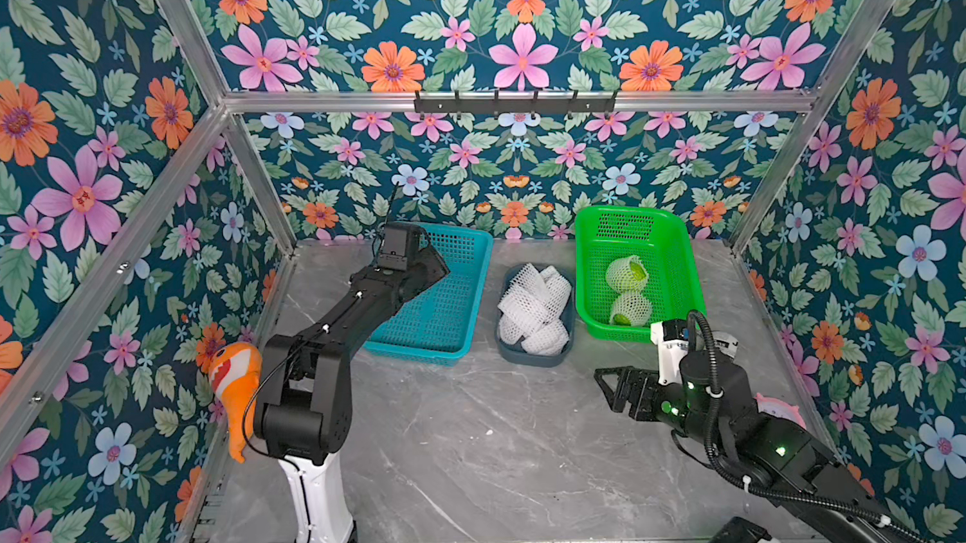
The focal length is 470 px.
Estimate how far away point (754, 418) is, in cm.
54.8
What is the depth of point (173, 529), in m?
0.832
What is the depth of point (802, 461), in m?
0.497
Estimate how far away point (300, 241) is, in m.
1.247
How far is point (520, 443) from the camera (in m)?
0.898
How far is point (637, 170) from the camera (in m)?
1.100
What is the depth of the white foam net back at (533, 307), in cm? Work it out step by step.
True span ~ 19.9 cm
Opposite edges: (532, 350), (534, 264)
Apparent span = sqrt((534 - 532)**2 + (350 - 264)**2) = 86 px
Distance from the camera = focal length * true span / apparent span = 470 * 19.9 / 86 = 108.8 cm
